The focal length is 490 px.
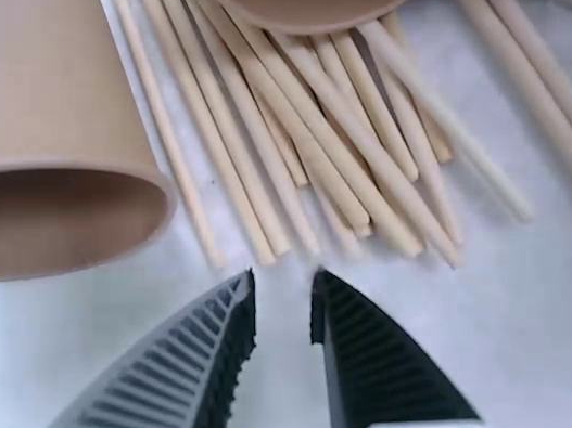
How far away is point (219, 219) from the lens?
0.16 metres

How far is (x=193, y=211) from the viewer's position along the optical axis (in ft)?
0.52

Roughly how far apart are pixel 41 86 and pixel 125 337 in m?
0.09

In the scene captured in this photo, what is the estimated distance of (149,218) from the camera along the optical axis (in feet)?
0.46

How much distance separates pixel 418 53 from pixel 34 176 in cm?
12.2

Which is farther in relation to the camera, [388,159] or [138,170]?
[388,159]

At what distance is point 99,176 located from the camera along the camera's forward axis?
0.496 ft

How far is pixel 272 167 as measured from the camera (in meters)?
0.15

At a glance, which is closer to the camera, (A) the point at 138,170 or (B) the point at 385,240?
(A) the point at 138,170

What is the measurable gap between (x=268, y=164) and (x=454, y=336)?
0.239 ft

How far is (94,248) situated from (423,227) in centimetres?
9.8

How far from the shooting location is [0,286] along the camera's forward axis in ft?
0.60

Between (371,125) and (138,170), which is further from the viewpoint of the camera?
(371,125)

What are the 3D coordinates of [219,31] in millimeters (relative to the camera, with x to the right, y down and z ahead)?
(-22, -60, 159)

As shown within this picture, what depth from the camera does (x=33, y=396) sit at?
0.17m

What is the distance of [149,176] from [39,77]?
1.19 inches

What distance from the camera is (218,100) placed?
16.0 cm

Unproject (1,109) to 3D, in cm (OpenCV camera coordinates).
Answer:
(-5.5, -2.0, 9.5)

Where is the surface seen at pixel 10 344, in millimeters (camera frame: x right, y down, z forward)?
(-99, 47, 178)

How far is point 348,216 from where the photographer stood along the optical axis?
14.2 cm

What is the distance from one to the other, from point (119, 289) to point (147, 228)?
1.43 inches
